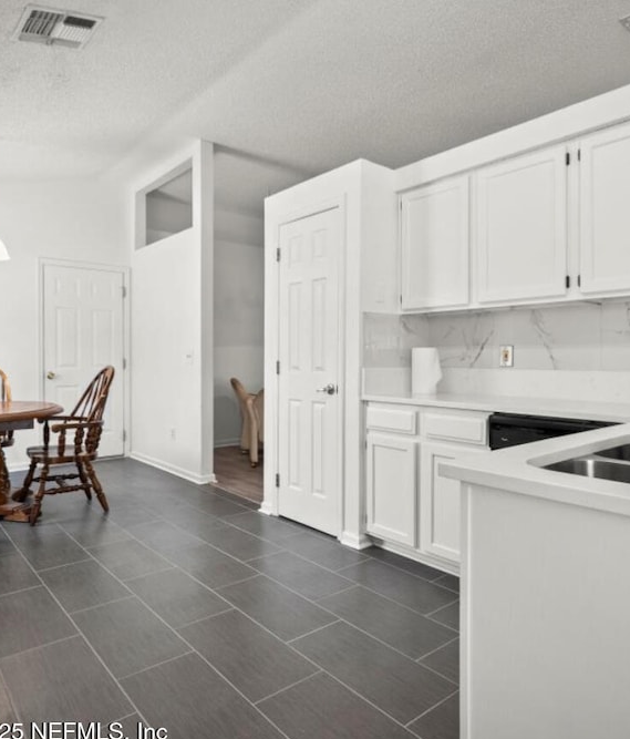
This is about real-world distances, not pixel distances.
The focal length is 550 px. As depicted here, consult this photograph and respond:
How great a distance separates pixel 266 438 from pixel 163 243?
2.59m

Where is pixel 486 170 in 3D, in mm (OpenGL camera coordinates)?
(925, 1076, -2964)

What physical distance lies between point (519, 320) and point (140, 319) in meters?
4.09

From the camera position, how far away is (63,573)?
2.83 metres

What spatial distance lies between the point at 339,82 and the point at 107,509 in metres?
3.32

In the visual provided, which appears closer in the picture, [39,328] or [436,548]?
[436,548]

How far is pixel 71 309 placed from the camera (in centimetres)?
571

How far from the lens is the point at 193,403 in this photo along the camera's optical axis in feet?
16.1

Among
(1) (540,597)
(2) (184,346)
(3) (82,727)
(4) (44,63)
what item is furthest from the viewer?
(2) (184,346)

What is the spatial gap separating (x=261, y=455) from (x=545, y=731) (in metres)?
5.16

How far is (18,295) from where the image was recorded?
5.37m

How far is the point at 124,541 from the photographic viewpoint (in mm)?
3331

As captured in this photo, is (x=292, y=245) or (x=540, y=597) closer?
(x=540, y=597)

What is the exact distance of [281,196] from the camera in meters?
3.71

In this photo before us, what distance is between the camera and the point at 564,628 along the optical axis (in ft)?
3.43

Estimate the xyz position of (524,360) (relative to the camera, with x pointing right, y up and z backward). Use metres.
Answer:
(1.22, 0.05, -3.24)

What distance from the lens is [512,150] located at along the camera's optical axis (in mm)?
2831

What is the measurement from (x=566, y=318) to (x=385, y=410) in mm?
1117

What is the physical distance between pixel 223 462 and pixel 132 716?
4.10 m

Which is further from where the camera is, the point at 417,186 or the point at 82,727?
the point at 417,186

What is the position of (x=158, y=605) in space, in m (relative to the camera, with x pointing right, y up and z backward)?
(-0.70, -1.05, -2.47)

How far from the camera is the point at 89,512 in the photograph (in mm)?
3945

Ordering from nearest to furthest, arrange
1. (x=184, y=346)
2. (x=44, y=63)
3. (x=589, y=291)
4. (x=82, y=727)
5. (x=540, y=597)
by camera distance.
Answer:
(x=540, y=597), (x=82, y=727), (x=589, y=291), (x=44, y=63), (x=184, y=346)
